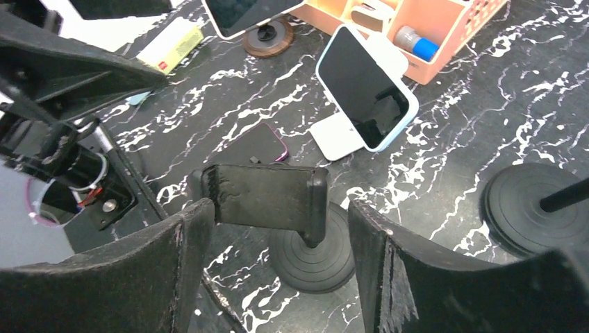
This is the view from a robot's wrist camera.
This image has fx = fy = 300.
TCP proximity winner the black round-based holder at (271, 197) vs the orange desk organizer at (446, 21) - the black round-based holder
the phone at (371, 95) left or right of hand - right
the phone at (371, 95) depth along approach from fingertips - 18.8 cm
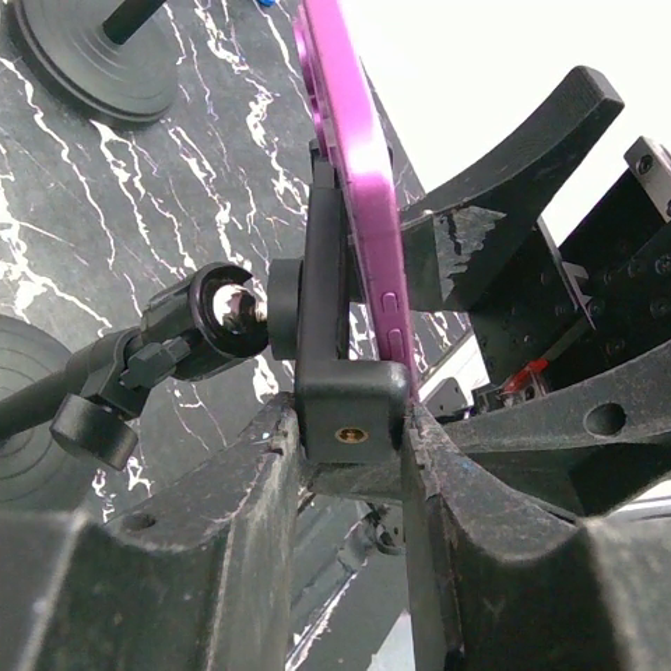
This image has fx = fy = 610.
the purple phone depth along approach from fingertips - 1.0 cm
